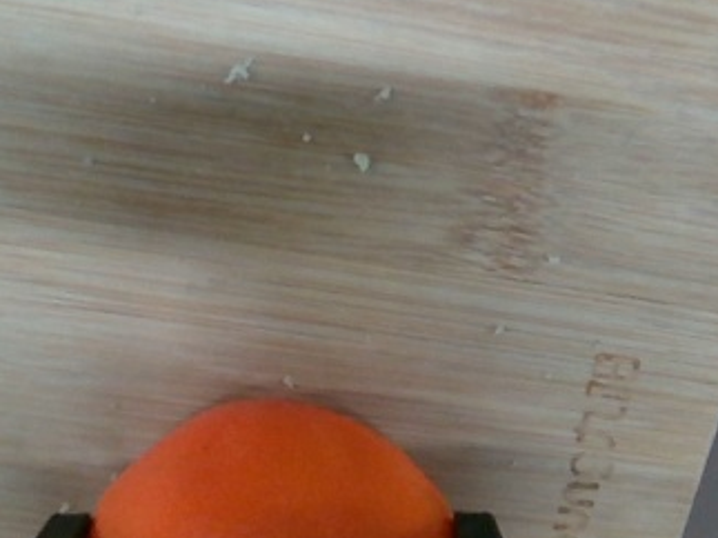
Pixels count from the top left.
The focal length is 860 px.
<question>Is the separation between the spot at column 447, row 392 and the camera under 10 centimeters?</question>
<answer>no</answer>
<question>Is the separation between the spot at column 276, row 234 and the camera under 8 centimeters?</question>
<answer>no</answer>
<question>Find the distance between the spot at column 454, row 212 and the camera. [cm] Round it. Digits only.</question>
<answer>17</answer>
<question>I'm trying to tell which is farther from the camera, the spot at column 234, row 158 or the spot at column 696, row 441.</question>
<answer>spot at column 696, row 441</answer>
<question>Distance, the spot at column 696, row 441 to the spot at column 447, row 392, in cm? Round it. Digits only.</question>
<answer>6</answer>
